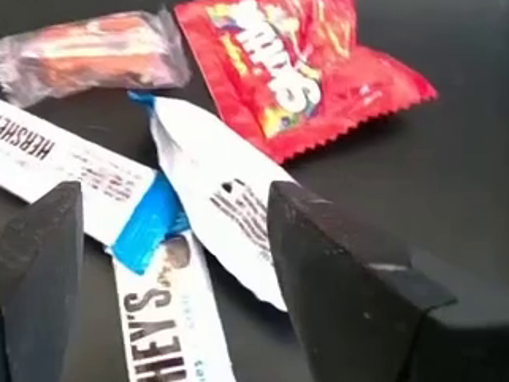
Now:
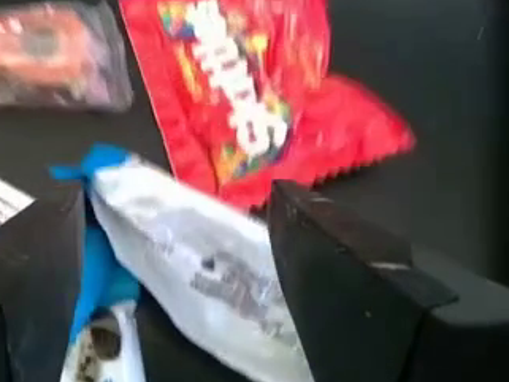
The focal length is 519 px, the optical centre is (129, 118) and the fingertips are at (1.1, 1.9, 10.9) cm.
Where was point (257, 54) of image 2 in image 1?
[291, 35]
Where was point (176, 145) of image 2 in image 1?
[227, 110]
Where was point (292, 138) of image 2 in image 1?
[325, 97]
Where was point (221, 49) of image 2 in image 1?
[260, 34]
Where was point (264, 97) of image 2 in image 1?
[298, 67]
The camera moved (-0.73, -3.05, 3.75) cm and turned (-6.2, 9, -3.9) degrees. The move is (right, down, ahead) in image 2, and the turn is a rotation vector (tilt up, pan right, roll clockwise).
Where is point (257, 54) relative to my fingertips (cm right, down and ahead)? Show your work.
Same point in image 1: (291, 35)
Lens distortion: small
Without the rotation = (291, 35) rotated by (6.2, -9, 3.9) degrees = (215, -11)
Disparity in y = -11 − 54 = -65 px
Pixels from centre = -11 − 118 = -129 px
Depth = (focal length × move down − pixels from centre × move ahead) / disparity = (519 × (-3.05) − (-129) × 3.75) / (-65) = (-1582.95 − (-483.75)) / (-65) = -1099.2 / (-65) = 16.9 cm
Right of the camera = (x − centre x) × depth / focal length = (257 − 129) × 16.9 / 519 = 4.2 cm
Down from the camera = (y − centre y) × depth / focal length = (54 − 118) × 16.9 / 519 = -2.1 cm
From the fingertips = (right, down, depth) − fingertips = (4.2, -2.1, 16.9) − (1.1, 1.9, 10.9) = (3.1, -4.0, 6.0) cm
Between the fingers? no
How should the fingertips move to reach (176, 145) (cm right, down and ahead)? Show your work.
Same point in image 1: (227, 110)
Lens distortion: small
Without the rotation = (227, 110) rotated by (6.2, -9, 3.9) degrees = (147, 58)
Disparity in y = 58 − 145 = -87 px
Pixels from centre = 58 − 118 = -60 px
Depth = (focal length × move down − pixels from centre × move ahead) / disparity = (519 × (-3.05) − (-60) × 3.75) / (-87) = (-1582.95 − (-225)) / (-87) = -1357.95 / (-87) = 15.6 cm
Right of the camera = (x − centre x) × depth / focal length = (176 − 129) × 15.6 / 519 = 1.4 cm
Down from the camera = (y − centre y) × depth / focal length = (145 − 118) × 15.6 / 519 = 0.8 cm
From the fingertips = (right, down, depth) − fingertips = (1.4, 0.8, 15.6) − (1.1, 1.9, 10.9) = (0.3, -1.1, 4.7) cm
Between the fingers? no
